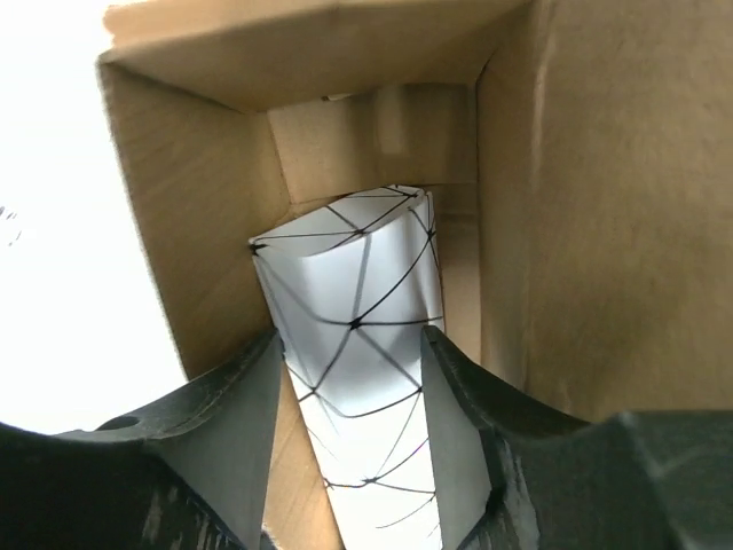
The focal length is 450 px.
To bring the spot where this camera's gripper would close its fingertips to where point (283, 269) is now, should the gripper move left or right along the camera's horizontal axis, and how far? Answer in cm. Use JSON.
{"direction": "left", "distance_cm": 1.9}

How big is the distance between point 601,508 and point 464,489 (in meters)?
0.042

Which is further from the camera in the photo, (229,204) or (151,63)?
(229,204)

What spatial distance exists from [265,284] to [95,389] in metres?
0.091

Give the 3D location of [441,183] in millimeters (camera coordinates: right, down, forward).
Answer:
(25, -33, 157)

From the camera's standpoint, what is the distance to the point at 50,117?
0.419 ft

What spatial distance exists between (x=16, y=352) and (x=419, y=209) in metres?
0.149

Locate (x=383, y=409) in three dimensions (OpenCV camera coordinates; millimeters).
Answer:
(4, 43, 146)

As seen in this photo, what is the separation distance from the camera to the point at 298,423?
16.0 cm

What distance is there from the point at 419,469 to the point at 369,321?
0.068 m

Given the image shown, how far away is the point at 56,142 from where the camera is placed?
0.131 metres

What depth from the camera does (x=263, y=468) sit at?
0.373ft

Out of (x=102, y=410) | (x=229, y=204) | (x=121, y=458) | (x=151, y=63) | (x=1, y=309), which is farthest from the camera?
(x=102, y=410)

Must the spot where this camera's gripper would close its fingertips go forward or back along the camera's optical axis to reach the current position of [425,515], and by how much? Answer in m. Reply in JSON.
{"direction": "forward", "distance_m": 0.027}

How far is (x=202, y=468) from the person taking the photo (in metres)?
0.073

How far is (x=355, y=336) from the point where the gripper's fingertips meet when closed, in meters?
0.016

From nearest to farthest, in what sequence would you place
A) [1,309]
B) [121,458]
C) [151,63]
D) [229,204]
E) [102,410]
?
[121,458] → [151,63] → [229,204] → [1,309] → [102,410]

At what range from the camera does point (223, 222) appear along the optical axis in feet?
0.408

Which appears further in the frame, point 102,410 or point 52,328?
point 102,410

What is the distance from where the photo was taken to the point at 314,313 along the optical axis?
0.132 m

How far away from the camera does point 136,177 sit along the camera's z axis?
96mm

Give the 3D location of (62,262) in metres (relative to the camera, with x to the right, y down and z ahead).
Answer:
(-0.102, -0.005, 0.148)

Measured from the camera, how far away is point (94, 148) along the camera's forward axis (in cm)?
13.5

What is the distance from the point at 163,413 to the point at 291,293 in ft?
0.190

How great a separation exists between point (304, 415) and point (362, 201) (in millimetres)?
77

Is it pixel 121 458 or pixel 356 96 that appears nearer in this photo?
pixel 121 458

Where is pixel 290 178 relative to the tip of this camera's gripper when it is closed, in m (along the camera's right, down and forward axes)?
(-0.021, -0.054, 0.007)
